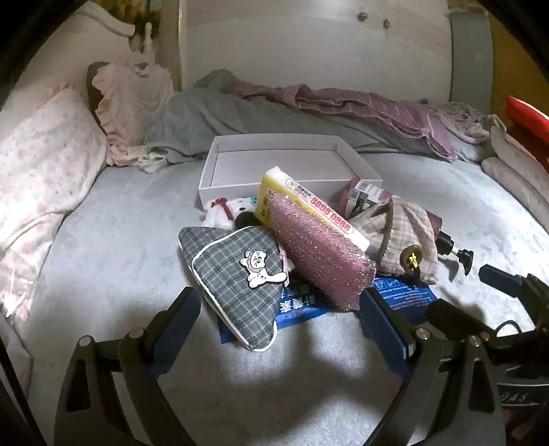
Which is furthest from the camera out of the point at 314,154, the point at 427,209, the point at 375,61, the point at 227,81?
the point at 375,61

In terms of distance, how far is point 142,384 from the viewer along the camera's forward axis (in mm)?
40

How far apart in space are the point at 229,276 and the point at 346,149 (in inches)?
13.77

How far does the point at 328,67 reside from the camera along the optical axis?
2.999 feet

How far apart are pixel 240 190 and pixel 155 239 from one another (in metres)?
0.127

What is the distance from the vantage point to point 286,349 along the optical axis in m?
0.141

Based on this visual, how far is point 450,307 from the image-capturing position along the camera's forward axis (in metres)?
0.087

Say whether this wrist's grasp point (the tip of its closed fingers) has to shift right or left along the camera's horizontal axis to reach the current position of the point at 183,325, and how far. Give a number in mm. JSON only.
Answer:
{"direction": "left", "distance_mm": 45}

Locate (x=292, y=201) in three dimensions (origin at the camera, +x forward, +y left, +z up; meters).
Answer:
(0.155, -0.010, 0.021)

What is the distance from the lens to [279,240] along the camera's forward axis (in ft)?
0.551

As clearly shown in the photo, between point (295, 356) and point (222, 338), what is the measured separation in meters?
0.059

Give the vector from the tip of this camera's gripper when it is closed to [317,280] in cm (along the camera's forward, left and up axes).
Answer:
(3.0, -3.0, -0.5)

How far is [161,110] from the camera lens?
403 millimetres

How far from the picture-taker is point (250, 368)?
128 mm

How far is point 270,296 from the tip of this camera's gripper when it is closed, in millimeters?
17

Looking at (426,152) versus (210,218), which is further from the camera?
(426,152)

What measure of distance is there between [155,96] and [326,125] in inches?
31.48

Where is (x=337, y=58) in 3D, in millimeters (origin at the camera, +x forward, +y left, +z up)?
(873, -335, 985)

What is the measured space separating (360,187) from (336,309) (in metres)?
0.149

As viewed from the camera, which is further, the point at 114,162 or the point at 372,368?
the point at 114,162

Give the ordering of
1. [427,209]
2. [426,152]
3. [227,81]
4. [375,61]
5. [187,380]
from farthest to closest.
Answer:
[375,61] → [227,81] → [426,152] → [427,209] → [187,380]

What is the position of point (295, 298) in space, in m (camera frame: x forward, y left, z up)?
(0.174, -0.015, -0.059)

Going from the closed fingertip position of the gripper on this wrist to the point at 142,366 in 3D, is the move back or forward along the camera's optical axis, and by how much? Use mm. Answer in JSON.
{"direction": "back", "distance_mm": 83}

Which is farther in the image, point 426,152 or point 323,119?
point 426,152

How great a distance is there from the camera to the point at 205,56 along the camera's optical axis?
84.0cm

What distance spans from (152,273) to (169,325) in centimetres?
15.2

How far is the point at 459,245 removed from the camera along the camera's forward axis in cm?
22.0
